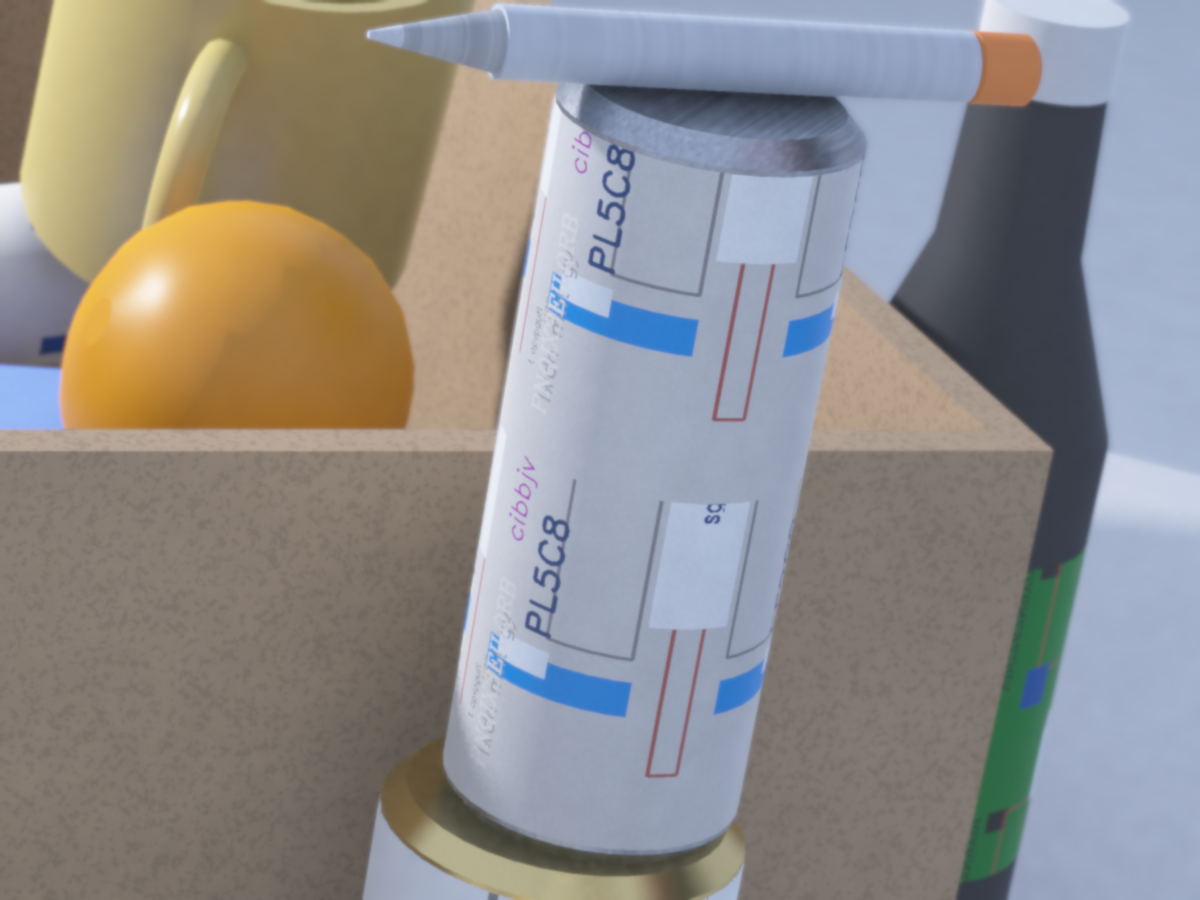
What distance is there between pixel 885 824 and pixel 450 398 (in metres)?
0.268

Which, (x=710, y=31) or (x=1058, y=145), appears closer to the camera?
(x=710, y=31)

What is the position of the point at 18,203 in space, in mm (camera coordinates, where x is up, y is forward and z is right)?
(56, 1048, -133)

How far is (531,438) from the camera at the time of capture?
2.533 ft

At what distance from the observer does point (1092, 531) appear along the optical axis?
1309 millimetres

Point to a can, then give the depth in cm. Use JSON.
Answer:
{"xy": [649, 463], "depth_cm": 76.2}

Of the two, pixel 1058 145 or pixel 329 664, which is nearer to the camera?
pixel 329 664

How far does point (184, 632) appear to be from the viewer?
2.705 feet

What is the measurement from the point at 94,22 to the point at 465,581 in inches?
8.22

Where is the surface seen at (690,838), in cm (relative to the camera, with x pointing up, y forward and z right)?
(-6.7, 79.5, 1.6)

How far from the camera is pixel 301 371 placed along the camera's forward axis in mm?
894

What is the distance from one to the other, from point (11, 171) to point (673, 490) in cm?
47.8

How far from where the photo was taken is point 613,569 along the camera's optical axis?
0.770 metres

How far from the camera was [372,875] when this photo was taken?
2.669 feet

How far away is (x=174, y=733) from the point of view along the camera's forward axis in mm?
832

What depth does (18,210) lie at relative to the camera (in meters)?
1.046

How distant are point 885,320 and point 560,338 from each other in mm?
182

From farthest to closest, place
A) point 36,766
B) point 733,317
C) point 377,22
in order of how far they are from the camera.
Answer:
point 377,22 → point 36,766 → point 733,317
